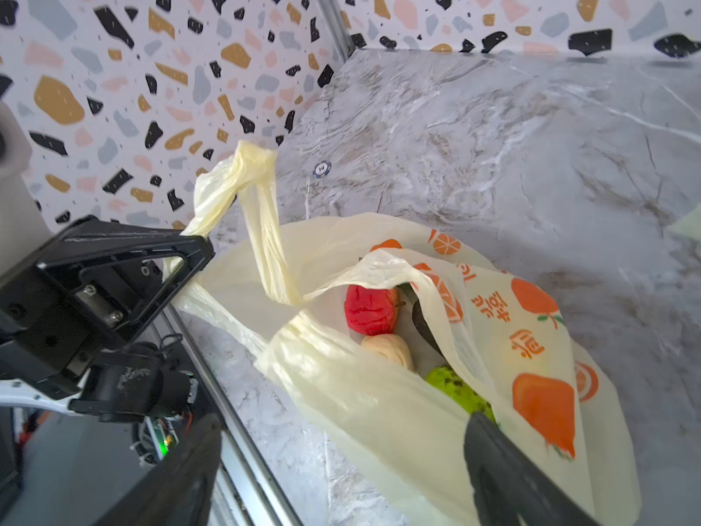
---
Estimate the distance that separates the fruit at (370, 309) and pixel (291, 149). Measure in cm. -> 45.5 cm.
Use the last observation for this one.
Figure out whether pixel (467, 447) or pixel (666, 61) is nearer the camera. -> Pixel (467, 447).
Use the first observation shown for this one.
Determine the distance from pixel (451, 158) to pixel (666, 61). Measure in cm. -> 29.5 cm.
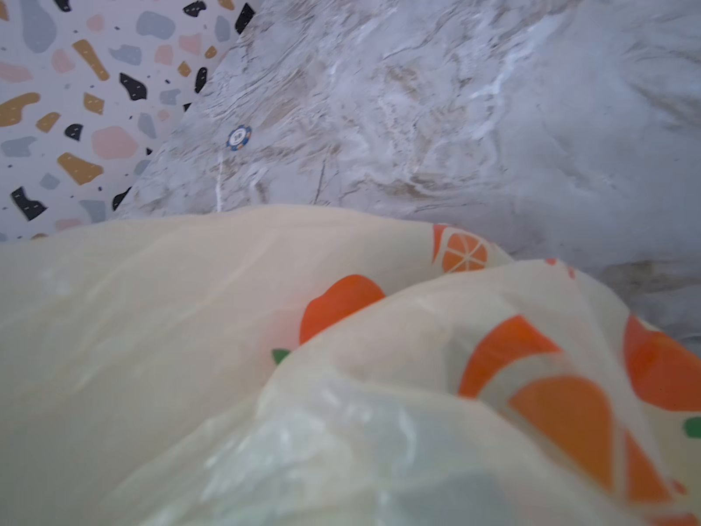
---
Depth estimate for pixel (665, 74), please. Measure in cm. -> 22.1 cm.
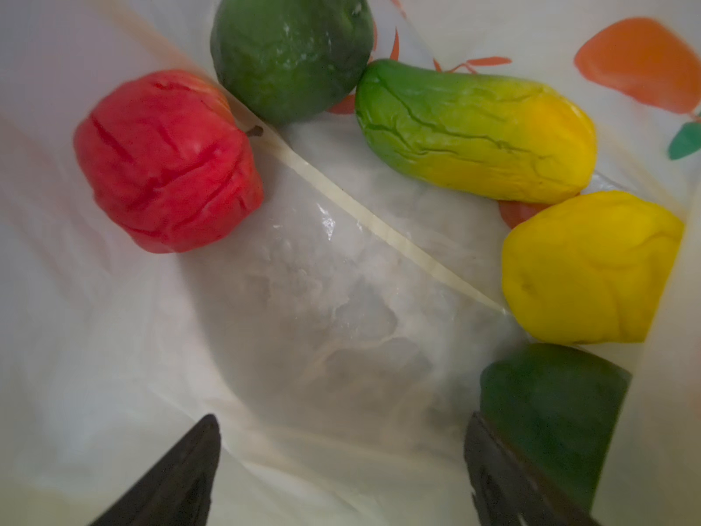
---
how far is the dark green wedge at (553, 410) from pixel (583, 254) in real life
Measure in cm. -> 6.2 cm.
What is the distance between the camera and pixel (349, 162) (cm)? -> 17.7 cm.
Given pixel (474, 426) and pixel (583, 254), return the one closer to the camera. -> Pixel (474, 426).
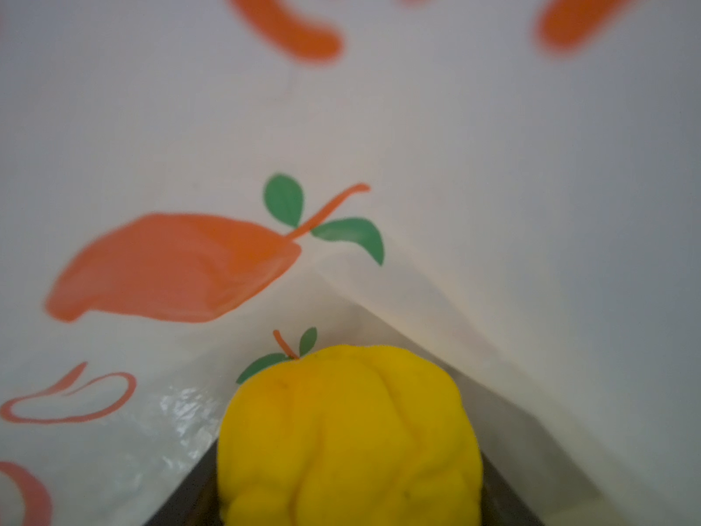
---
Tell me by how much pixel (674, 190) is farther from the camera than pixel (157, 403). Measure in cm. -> 2.7 cm.
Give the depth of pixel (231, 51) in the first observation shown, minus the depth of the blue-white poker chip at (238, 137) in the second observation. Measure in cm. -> 20.5 cm.
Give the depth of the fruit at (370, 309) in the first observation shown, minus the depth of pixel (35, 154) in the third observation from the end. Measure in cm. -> -7.0 cm.
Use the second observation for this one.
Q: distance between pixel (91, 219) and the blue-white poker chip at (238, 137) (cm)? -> 31.7 cm.
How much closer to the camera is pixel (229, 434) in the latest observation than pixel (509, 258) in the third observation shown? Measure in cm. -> 8.1 cm.
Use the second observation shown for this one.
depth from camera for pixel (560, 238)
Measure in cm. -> 20.8 cm.
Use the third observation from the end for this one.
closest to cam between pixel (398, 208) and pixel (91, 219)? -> Pixel (398, 208).
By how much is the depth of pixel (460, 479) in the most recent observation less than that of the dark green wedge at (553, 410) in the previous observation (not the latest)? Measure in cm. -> 5.6 cm.
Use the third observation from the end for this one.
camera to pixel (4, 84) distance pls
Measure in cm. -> 37.3 cm.
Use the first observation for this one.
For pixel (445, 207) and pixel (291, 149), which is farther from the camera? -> Pixel (291, 149).
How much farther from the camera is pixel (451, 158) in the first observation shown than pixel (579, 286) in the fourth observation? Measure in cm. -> 34.1 cm.
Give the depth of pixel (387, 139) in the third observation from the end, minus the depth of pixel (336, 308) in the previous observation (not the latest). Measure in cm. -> 12.9 cm.
